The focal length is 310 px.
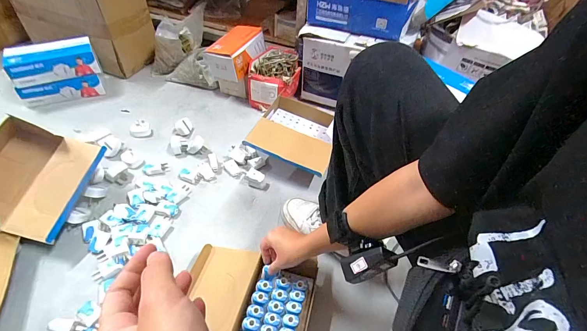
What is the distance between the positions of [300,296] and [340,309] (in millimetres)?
108

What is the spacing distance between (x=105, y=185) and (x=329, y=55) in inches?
26.35

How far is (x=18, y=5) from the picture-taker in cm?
91.6

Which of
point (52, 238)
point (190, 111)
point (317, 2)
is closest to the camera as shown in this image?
point (52, 238)

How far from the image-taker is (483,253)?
9.76 inches

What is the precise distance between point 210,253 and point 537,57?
1.842 ft

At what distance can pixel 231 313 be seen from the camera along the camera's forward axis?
1.734 ft

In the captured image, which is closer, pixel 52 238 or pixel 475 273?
pixel 475 273

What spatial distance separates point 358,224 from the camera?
1.259 feet

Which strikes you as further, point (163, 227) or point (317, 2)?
point (317, 2)

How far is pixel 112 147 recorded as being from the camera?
798mm

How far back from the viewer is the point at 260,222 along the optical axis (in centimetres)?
71.1

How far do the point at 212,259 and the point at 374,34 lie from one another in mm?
690

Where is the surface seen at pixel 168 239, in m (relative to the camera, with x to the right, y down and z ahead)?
(-0.267, 0.157, 0.656)

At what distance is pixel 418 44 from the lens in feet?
2.639

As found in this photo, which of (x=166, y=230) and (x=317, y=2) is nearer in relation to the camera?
(x=166, y=230)

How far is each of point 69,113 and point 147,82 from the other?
262mm

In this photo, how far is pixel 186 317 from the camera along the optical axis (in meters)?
0.148

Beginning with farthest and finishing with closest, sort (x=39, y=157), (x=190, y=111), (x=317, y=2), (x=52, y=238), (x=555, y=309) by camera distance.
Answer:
1. (x=190, y=111)
2. (x=317, y=2)
3. (x=39, y=157)
4. (x=52, y=238)
5. (x=555, y=309)

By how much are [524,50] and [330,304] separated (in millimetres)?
752

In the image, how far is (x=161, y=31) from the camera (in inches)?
37.49

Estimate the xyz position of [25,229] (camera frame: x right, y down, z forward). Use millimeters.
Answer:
(-510, 121, 585)

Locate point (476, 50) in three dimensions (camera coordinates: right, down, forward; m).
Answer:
(0.442, -0.277, 0.742)
